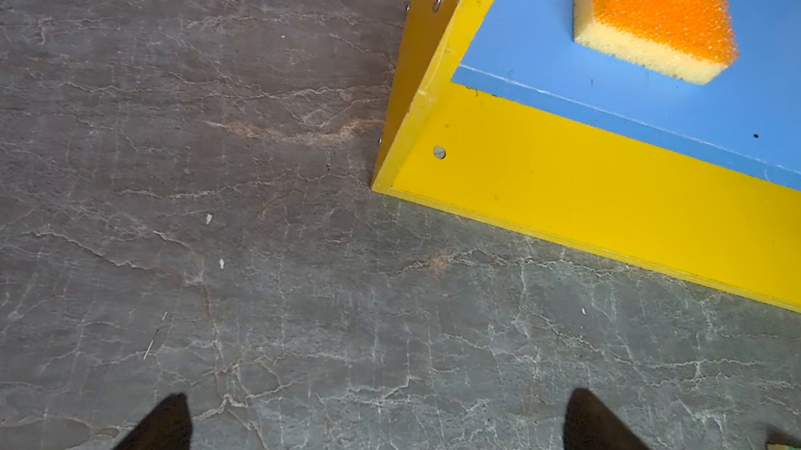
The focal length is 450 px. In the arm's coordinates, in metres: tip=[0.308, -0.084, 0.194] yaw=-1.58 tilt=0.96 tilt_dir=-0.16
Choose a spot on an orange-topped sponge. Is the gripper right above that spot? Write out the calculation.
Orange-topped sponge: at (650, 2)
Going straight down, the gripper lands at: (304, 415)
Gap right in the picture ≈ 0.137 m
Gap up in the picture ≈ 0.157 m
Picture right, in the arm's axes = (cos(yaw), sin(yaw)) = (cos(-1.58), sin(-1.58)) = (-0.009, -1.000)
Picture up, in the arm's axes = (-sin(yaw), cos(yaw)) = (1.000, -0.009)
Move = gap right × picture right + gap up × picture up = 0.137 × (-0.009, -1.000) + 0.157 × (1.000, -0.009) = (0.156, -0.138) m
Goal = tip + move = (0.308, -0.084) + (0.156, -0.138) = (0.464, -0.222) m
Distance to move = √(0.156² + (-0.138)²) = 0.208 m
Lined up (within 0.02 m)? 0.208 ≥ 0.02, so no
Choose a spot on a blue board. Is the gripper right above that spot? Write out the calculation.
Blue board: at (774, 121)
Going straight down, the gripper lands at: (304, 415)
Gap right in the picture ≈ 0.213 m
Gap up in the picture ≈ 0.118 m
Picture right, in the arm's axes = (cos(yaw), sin(yaw)) = (cos(-1.58), sin(-1.58)) = (-0.009, -1.000)
Picture up, in the arm's axes = (-sin(yaw), cos(yaw)) = (1.000, -0.009)
Move = gap right × picture right + gap up × picture up = 0.213 × (-0.009, -1.000) + 0.118 × (1.000, -0.009) = (0.116, -0.214) m
Goal = tip + move = (0.308, -0.084) + (0.116, -0.214) = (0.424, -0.298) m
Distance to move = √(0.116² + (-0.214)²) = 0.243 m
Lined up (within 0.02 m)? 0.243 ≥ 0.02, so no
